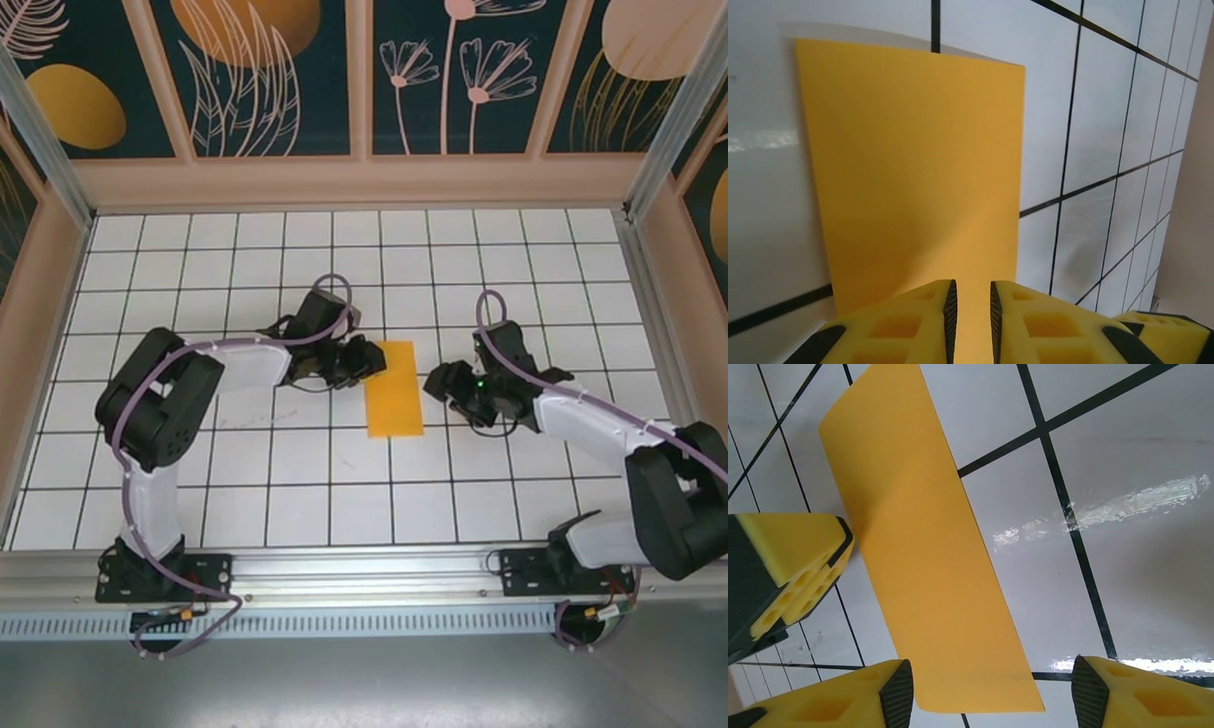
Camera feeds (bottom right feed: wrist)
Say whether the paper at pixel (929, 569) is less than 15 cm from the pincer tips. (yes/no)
yes
